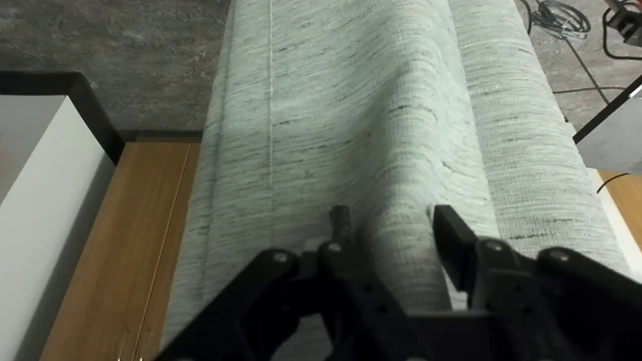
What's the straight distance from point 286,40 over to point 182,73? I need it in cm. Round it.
167
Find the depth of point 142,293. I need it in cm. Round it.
171
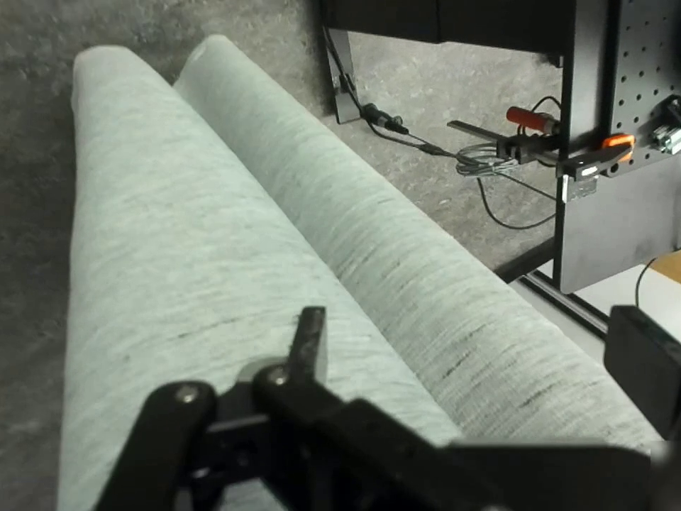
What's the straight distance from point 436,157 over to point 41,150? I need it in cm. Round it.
106
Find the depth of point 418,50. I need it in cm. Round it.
146
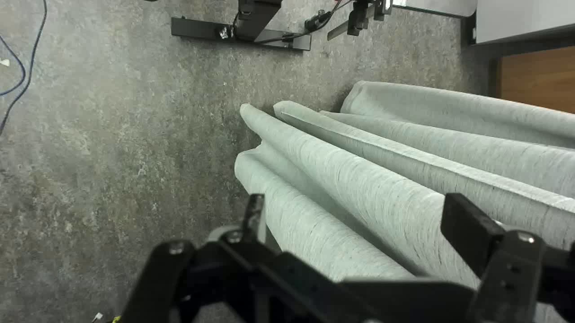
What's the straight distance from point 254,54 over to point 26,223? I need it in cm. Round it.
114
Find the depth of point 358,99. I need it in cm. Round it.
145
